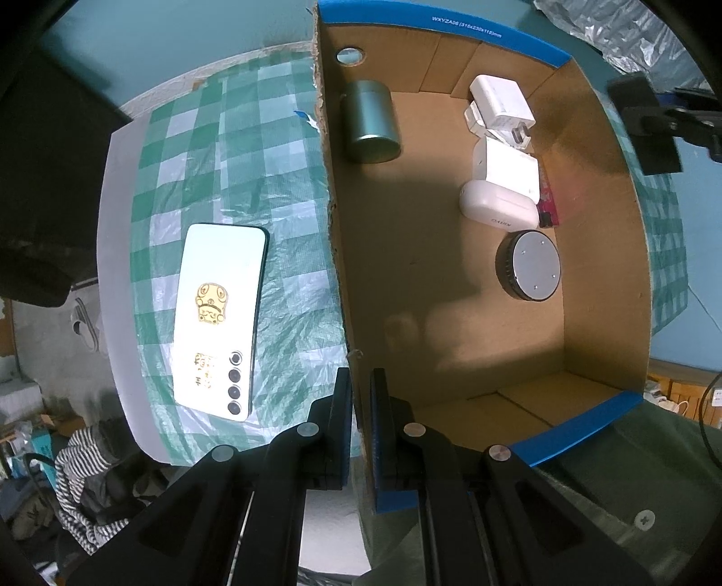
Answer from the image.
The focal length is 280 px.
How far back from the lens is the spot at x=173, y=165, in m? Approx. 0.20 m
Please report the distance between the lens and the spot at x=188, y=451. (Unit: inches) Approx. 8 in
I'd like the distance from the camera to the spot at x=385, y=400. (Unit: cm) Approx. 9 cm
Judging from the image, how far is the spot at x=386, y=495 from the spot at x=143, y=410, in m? Approx. 0.25 m
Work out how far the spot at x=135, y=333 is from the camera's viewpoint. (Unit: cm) Approx. 20 cm
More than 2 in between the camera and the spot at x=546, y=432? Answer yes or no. Yes
